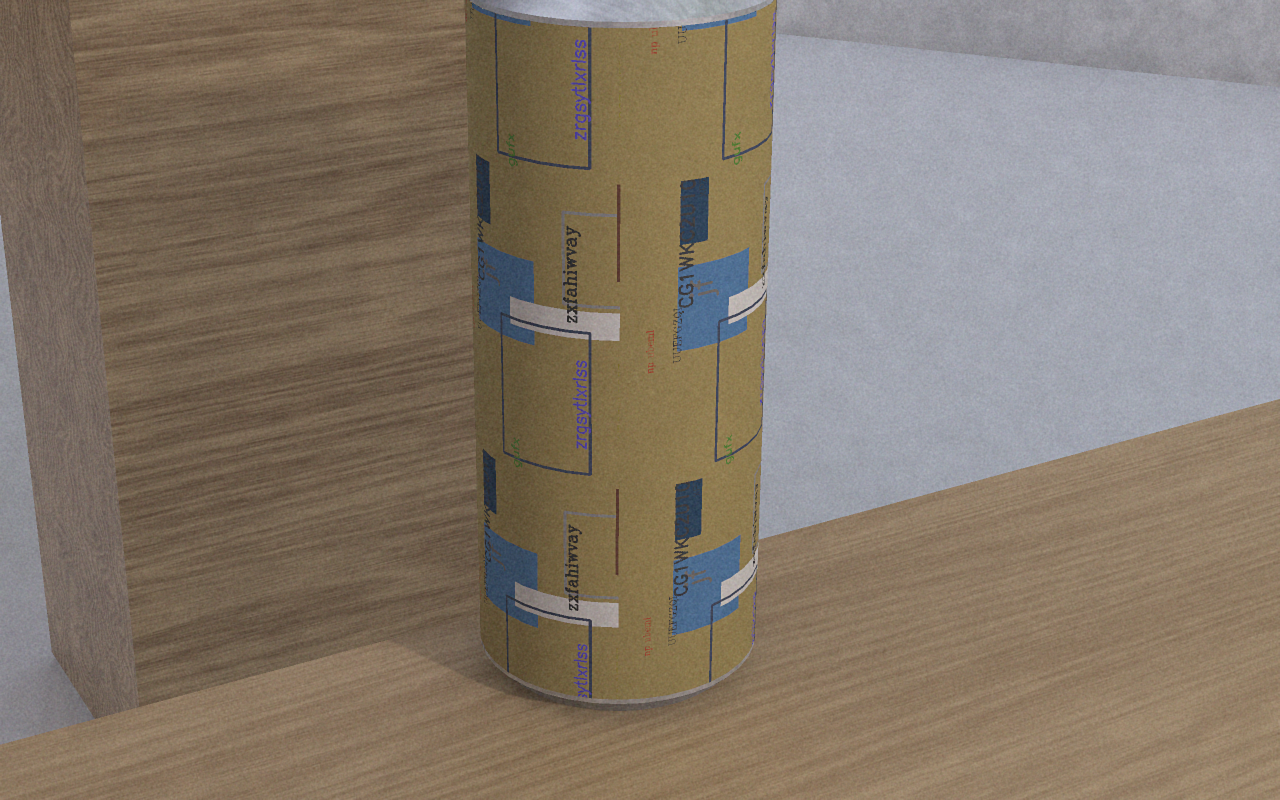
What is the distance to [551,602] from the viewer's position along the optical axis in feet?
1.26

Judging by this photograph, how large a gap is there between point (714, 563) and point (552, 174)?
0.261 feet

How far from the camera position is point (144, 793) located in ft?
1.22

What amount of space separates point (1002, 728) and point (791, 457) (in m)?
1.79

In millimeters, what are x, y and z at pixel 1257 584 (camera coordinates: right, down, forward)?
(127, 38, 443)

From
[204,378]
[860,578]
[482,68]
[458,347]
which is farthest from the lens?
[458,347]

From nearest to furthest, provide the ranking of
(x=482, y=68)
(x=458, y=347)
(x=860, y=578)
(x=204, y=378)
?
(x=482, y=68), (x=860, y=578), (x=204, y=378), (x=458, y=347)

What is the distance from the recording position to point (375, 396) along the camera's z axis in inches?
62.35

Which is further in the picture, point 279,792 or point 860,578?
point 860,578

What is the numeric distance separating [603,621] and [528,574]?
0.052 ft

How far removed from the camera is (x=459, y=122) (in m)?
1.54

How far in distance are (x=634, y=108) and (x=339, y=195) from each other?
1.19m

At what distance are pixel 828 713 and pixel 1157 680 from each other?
0.212ft

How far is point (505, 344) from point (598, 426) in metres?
0.02

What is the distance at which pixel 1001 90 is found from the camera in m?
3.45

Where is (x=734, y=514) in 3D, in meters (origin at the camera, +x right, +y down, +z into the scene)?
(0.017, 0.021, 0.387)

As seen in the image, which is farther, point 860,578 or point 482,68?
point 860,578

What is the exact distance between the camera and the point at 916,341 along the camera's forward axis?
2.47m

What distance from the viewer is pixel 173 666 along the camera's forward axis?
157.8cm

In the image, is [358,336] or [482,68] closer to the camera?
[482,68]

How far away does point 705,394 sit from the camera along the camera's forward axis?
37.1 cm

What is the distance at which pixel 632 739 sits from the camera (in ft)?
1.27

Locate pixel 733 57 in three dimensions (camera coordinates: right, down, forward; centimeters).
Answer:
(1.5, -5.6, 35.0)
